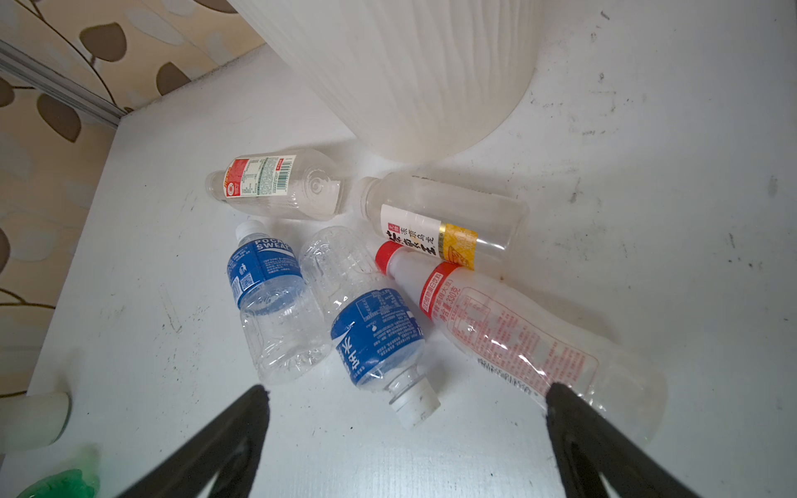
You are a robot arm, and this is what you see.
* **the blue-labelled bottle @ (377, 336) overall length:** 16.2 cm
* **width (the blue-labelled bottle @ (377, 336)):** 6.1 cm
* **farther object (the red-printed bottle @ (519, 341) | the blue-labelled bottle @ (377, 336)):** the blue-labelled bottle
